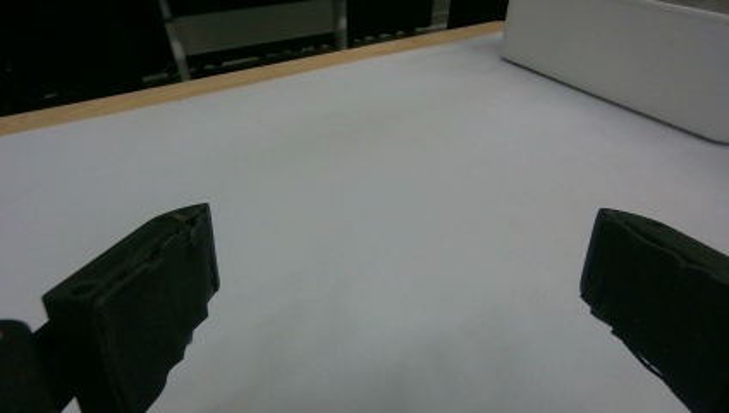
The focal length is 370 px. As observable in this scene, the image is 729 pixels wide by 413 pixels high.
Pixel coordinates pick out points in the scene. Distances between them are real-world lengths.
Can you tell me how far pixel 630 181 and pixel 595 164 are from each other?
2.7 cm

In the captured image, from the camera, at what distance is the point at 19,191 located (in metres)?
0.257

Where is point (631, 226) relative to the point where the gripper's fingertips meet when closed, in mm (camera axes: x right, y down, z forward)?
(44, 2, -36)

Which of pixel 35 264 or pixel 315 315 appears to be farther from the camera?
pixel 35 264

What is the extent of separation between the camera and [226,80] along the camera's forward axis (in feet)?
1.517

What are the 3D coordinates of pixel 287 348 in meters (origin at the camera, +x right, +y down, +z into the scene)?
(-0.036, 0.066, 0.174)

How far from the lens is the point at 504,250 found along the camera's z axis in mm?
223

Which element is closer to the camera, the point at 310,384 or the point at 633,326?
the point at 633,326

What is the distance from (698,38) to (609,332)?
0.919 feet

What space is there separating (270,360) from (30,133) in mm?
314

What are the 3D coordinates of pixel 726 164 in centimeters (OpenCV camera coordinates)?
(29.2, -3.4, 30.0)

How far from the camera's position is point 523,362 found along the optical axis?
0.170 metres

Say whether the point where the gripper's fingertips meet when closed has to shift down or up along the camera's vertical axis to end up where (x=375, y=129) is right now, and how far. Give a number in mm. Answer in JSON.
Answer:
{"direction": "up", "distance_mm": 70}

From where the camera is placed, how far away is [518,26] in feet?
1.421

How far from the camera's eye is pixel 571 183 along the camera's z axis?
0.909 ft

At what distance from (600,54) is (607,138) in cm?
10.3

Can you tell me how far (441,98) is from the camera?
38.4cm

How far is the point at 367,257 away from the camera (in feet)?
0.714

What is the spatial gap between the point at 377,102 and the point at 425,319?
0.247 meters

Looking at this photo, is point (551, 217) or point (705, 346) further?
point (551, 217)

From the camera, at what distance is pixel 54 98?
5.373 feet

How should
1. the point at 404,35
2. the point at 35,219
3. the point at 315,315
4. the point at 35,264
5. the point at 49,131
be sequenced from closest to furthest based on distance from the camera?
the point at 315,315 < the point at 35,264 < the point at 35,219 < the point at 49,131 < the point at 404,35

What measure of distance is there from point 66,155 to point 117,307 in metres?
0.310

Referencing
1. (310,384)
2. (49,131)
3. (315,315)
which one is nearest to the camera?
(310,384)

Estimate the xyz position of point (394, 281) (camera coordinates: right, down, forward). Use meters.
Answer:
(0.016, 0.041, 0.205)

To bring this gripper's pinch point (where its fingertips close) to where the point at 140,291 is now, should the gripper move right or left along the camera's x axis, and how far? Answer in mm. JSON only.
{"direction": "left", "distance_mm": 48}

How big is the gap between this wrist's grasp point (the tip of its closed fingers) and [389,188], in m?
0.158
